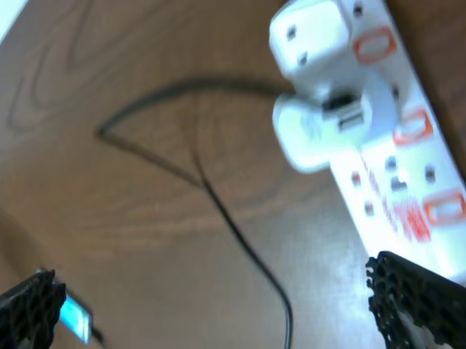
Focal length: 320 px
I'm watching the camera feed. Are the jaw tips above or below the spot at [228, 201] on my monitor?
In the image, the jaw tips are below the spot at [228, 201].
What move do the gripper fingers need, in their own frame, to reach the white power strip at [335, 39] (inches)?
The hand-frame displacement from the fingertips to the white power strip at [335, 39] is 3.2 inches right, 2.6 inches up and 5.5 inches forward.
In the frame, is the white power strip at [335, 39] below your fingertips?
No.
